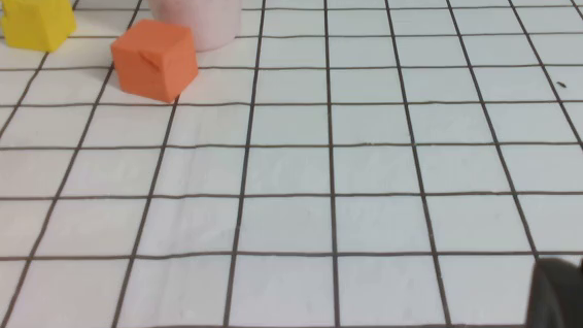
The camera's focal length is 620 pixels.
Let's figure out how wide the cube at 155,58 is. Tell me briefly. Best guess: 0.051 metres.
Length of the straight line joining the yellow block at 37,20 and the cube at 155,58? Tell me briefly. Close to 0.097 metres.
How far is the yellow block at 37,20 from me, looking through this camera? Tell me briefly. Depth: 0.396 metres.
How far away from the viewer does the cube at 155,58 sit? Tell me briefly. About 0.356 metres from the camera.
